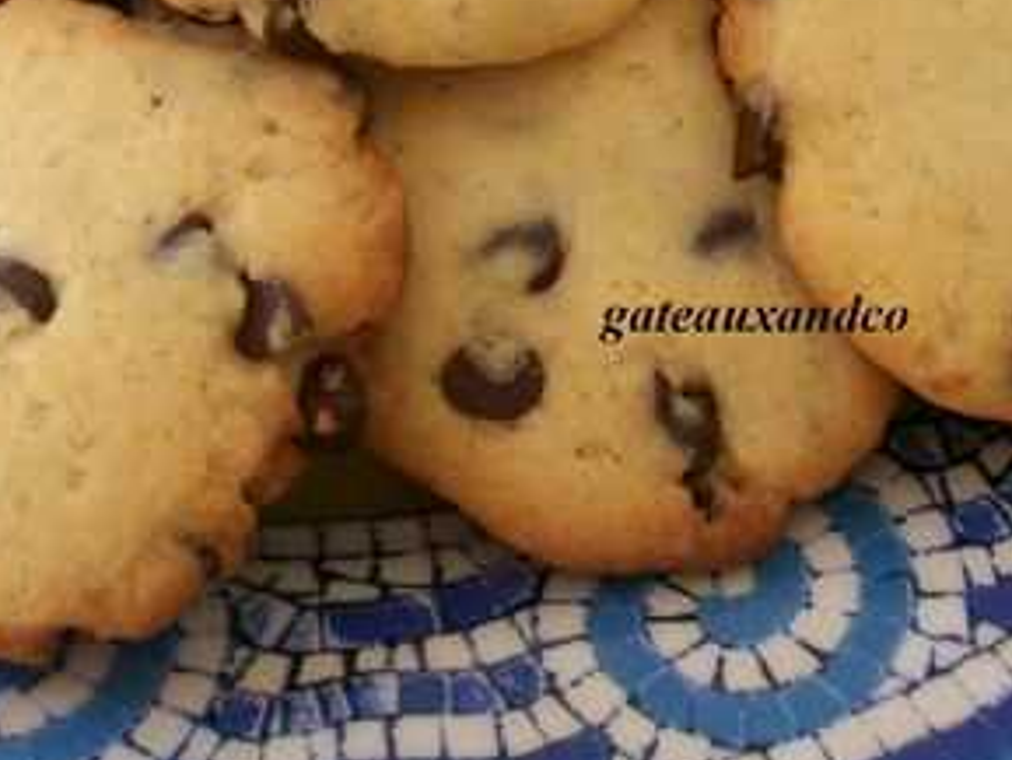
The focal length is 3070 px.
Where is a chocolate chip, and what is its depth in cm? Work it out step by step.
Location: (691, 432)
Opposite edges: (660, 369), (712, 516)
Size in pixels = √((712 - 660)² + (516 - 369)²) = 156 px
Real size ≈ 1.4 cm
Depth = focal length × real size / size in pixels = 3070 × 1.4 / 156 = 27.6 cm
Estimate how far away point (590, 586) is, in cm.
28.0
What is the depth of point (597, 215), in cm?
28.7
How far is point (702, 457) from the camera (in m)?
0.281
